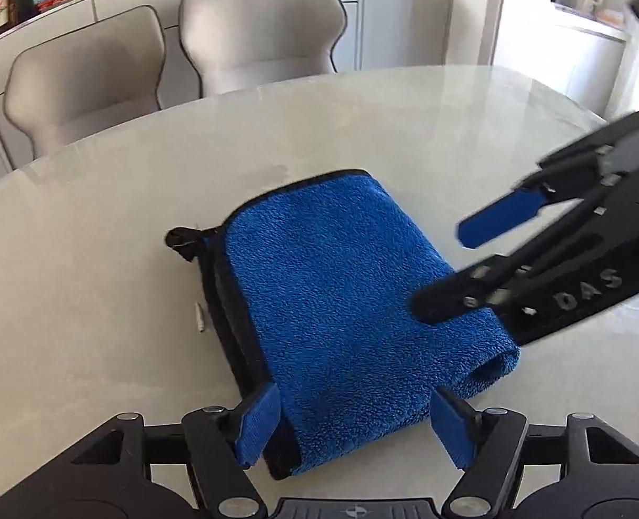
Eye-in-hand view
Q1. Checking: how far is the surface at (465, 12) from my camera right now?
A1. Roughly 119.0 cm.

Q2. Estimate the true distance between the surface at (533, 257) and the surface at (298, 118).
A2. Approximately 35.7 cm.

Q3. What's the as-the-crow-flies distance from the surface at (123, 90) to the surface at (465, 12)?
A3. They're about 117.6 cm apart.

Q4. Range to the surface at (403, 7)?
A4. 120.0 cm or so.

Q5. Give me the range from the camera to the surface at (123, 90).
A5. 85.3 cm, roughly.

